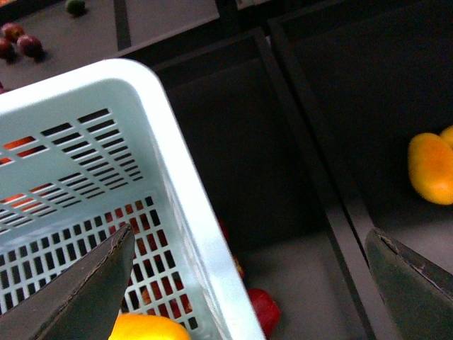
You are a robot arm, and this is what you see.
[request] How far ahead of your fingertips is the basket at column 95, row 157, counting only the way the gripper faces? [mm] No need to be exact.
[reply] 164 mm
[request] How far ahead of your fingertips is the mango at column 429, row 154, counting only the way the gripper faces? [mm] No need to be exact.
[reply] 296 mm
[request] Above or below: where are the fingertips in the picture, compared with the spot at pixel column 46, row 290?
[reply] above
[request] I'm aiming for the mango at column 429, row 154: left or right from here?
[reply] right
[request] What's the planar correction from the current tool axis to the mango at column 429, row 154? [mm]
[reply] right: 291 mm / down: 112 mm
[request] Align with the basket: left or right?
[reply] left
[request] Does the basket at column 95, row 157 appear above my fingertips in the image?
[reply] yes
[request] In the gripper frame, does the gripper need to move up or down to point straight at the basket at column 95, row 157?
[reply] down
